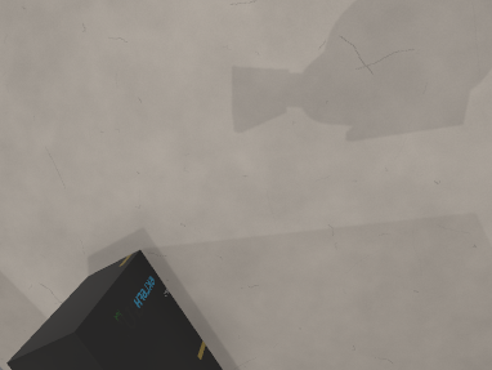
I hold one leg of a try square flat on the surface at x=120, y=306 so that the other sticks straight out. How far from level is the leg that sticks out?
0 deg.

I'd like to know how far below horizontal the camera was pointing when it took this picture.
71 deg.

